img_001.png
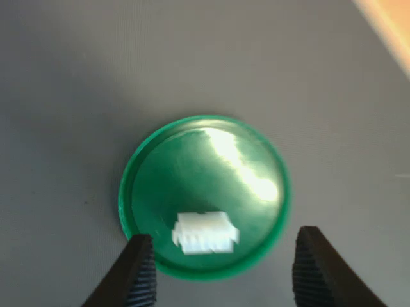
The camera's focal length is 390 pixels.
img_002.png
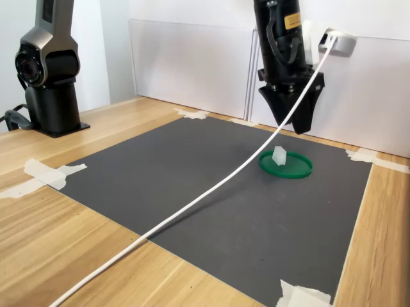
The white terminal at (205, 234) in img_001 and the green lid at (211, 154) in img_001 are 4.1 cm apart.
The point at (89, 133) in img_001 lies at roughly 19.3 cm from the camera.
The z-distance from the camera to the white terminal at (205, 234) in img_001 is 19.7 cm.
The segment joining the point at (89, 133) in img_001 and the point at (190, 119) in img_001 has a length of 5.0 cm.
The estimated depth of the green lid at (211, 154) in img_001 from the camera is 20.0 cm.
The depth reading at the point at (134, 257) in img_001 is 10.7 cm.
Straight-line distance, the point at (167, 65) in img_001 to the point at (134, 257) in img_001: 10.9 cm.
